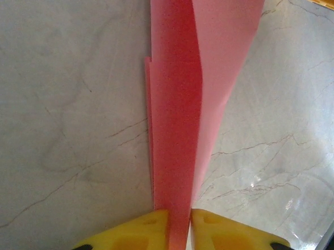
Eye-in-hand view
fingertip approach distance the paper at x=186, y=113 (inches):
0.5
